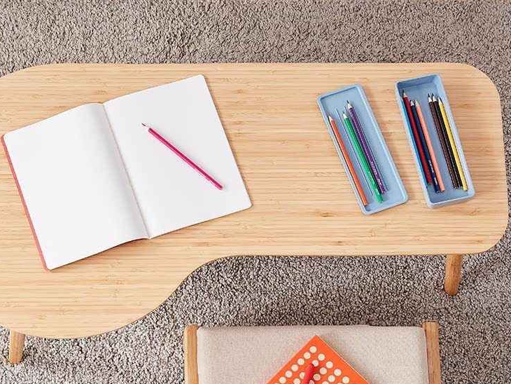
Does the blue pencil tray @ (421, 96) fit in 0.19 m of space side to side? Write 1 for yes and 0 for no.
1

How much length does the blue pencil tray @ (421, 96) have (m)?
0.2

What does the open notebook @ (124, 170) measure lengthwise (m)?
0.4

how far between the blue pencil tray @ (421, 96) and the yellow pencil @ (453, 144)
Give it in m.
0.1

